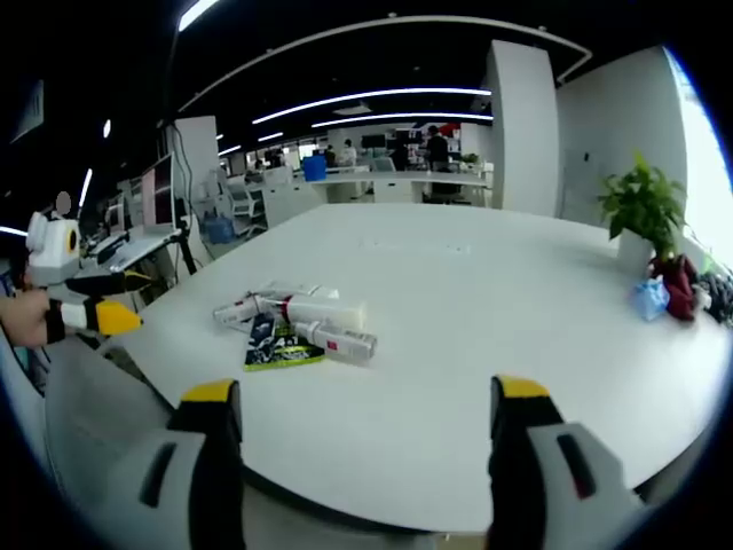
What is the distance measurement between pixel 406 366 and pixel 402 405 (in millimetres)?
58

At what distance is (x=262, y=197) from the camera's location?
3098 millimetres

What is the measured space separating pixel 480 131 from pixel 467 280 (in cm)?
610.1

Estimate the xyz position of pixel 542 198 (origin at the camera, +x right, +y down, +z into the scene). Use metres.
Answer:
(1.975, -0.833, 2.037)

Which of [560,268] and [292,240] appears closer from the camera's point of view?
[560,268]

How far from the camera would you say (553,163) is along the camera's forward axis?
1.784 meters

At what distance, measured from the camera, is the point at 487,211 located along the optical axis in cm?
96.1

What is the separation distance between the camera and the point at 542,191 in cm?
200.2

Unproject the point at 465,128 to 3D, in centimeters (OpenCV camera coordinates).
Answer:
(248.3, -356.9, 475.3)

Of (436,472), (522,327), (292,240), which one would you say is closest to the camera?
(436,472)

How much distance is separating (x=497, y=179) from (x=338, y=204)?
2.154 meters

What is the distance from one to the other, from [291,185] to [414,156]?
2.696 metres

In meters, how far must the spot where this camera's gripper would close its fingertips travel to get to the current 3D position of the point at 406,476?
0.130

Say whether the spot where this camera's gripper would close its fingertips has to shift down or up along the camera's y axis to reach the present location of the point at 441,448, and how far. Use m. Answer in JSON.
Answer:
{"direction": "down", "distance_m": 0.111}

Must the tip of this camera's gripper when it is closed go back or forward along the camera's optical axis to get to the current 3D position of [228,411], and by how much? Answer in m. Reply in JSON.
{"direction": "back", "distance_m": 0.055}

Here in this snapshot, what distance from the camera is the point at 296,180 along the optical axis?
118.44 inches

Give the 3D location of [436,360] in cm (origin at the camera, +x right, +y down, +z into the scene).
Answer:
(9.2, 11.0, 28.2)

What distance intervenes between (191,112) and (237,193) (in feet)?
8.068

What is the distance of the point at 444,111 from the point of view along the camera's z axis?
4.621 meters

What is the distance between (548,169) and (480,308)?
8.572 feet

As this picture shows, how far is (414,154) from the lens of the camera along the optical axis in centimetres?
426.1

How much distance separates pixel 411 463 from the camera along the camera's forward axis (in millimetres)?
165

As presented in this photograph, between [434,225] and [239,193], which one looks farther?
[239,193]

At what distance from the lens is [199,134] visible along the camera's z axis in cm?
325.3

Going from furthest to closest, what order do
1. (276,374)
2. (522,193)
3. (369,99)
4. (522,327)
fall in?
(369,99) → (522,193) → (522,327) → (276,374)

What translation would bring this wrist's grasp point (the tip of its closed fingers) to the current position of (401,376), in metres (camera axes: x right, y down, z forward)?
(0.032, 0.067, 0.137)
